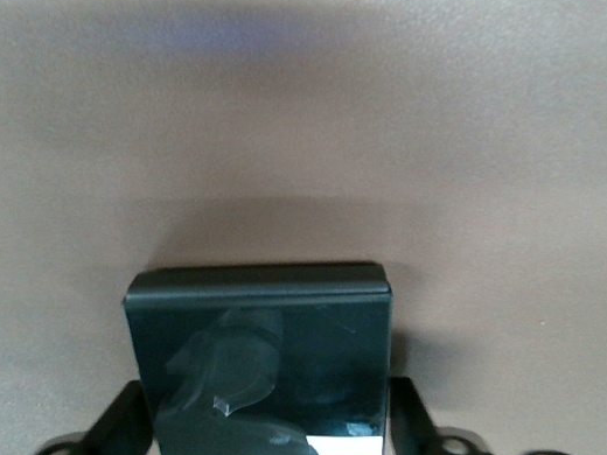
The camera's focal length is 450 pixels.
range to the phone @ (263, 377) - 12.7 cm
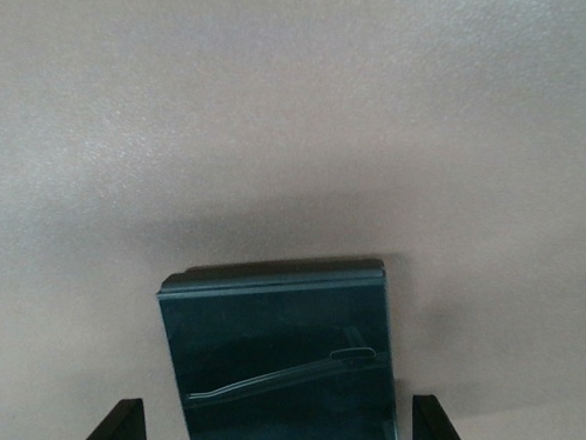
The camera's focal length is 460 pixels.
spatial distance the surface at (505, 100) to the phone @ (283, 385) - 10.4 cm
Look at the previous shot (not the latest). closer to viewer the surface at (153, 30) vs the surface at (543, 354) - the surface at (153, 30)
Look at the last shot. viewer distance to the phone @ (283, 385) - 13.3 cm
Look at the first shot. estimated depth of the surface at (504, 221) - 12.0 cm
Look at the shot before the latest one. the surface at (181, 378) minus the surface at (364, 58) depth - 2.4 cm
